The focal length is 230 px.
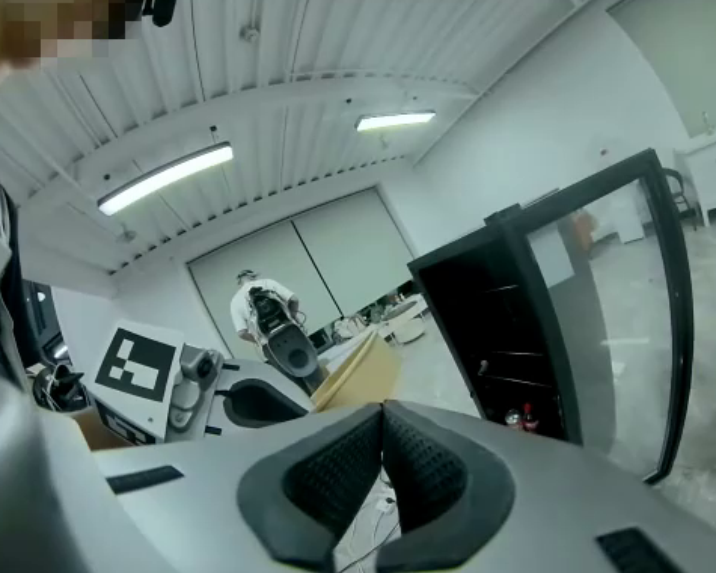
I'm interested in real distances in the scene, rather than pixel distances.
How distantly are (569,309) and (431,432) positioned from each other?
17.82 inches

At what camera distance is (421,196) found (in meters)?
4.165

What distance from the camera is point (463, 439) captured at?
6.6 cm

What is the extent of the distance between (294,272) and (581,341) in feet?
11.745

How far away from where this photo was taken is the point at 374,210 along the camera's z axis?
4046 millimetres

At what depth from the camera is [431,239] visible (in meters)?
4.119

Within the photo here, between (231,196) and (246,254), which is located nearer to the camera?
(231,196)

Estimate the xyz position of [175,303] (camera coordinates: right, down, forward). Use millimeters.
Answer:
(-2662, 243, 2926)

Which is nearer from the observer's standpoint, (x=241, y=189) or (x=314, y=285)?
(x=241, y=189)

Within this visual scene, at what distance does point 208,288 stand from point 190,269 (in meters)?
0.417

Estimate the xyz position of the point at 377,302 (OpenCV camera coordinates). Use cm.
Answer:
(33.9, 27.7, 397.2)

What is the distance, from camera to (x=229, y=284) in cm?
327.4

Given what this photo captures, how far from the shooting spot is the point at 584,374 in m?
0.338

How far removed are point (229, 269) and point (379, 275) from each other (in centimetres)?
240.6

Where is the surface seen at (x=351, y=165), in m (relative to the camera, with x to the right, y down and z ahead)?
(-0.139, -2.109, 3.728)

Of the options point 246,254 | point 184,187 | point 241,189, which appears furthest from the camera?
point 246,254

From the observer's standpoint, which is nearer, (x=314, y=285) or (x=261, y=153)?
(x=261, y=153)

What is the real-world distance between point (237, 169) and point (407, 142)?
9.471 feet

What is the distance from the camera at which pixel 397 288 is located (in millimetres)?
4071

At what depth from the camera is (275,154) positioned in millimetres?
2579

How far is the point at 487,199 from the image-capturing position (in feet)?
10.686

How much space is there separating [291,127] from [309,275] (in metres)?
2.111

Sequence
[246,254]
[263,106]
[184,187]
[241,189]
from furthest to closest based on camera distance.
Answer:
[246,254]
[241,189]
[184,187]
[263,106]
